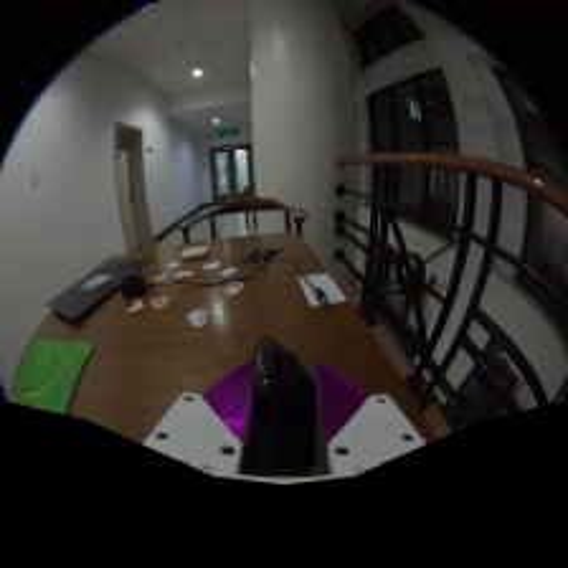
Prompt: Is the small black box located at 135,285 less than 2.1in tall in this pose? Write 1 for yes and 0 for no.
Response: 1

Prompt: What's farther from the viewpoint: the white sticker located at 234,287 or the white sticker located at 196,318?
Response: Of the white sticker located at 234,287 and the white sticker located at 196,318, the one sitting further away is the white sticker located at 234,287.

